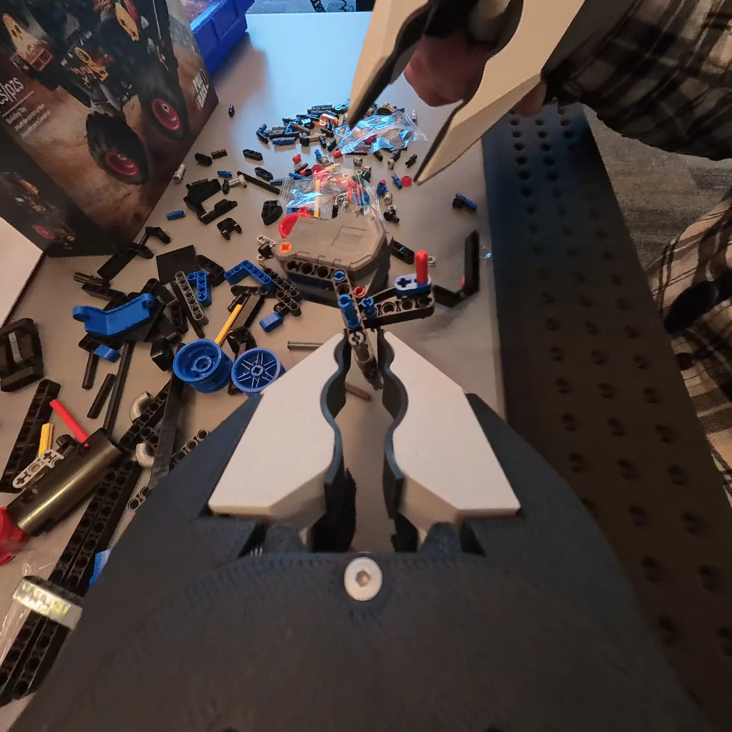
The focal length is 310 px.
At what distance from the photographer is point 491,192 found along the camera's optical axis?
0.269m

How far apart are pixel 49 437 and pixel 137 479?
0.228 feet

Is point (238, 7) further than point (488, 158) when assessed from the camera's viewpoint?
Yes

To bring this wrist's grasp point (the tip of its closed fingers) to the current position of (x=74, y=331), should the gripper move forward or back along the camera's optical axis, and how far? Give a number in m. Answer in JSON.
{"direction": "forward", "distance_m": 0.081}

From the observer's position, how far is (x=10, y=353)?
0.220 meters

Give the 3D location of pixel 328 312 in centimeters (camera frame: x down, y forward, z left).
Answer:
(-4.0, 23.2, 2.9)

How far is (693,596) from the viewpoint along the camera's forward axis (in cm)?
13.2

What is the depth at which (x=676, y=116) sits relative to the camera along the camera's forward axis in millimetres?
239

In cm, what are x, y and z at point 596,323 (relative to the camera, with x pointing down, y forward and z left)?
(-2.7, 19.5, -14.6)

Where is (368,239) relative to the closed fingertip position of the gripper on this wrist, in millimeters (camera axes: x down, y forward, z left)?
(-41, -14, -1)

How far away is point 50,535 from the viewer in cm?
17.1

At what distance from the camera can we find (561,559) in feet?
0.181

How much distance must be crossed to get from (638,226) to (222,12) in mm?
1547

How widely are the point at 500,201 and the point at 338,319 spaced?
6.67 inches

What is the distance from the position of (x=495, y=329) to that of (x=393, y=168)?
20.3cm

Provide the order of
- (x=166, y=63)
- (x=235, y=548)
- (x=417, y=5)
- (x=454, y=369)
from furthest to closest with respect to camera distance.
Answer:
(x=166, y=63) → (x=454, y=369) → (x=417, y=5) → (x=235, y=548)

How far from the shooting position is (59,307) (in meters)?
0.244

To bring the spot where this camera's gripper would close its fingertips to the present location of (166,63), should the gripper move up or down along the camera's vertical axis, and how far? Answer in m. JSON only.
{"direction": "up", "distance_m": 0.275}

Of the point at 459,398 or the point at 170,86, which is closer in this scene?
the point at 459,398

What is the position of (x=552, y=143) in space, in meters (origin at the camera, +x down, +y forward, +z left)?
(-0.205, 0.282, -0.172)

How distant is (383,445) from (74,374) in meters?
0.222

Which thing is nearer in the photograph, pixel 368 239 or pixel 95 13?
pixel 368 239

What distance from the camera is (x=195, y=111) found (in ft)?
1.115

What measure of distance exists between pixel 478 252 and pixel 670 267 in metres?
0.150

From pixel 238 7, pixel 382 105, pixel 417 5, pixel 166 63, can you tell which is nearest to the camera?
pixel 417 5

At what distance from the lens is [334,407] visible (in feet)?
0.339

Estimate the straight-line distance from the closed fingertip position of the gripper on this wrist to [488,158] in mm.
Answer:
254
